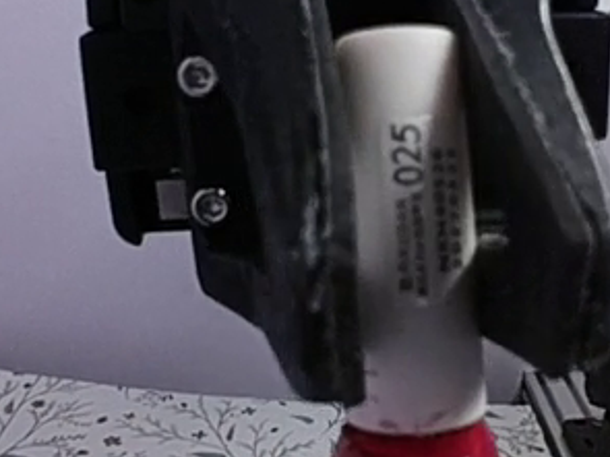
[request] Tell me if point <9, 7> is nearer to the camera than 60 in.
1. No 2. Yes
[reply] 2.
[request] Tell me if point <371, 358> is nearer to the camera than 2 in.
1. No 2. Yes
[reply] 1.
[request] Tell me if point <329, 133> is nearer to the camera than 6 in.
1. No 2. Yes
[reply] 2.
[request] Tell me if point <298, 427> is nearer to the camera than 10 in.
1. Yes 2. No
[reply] 2.
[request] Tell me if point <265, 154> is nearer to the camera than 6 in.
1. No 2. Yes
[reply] 2.
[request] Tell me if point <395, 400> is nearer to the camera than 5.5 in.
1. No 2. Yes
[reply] 2.
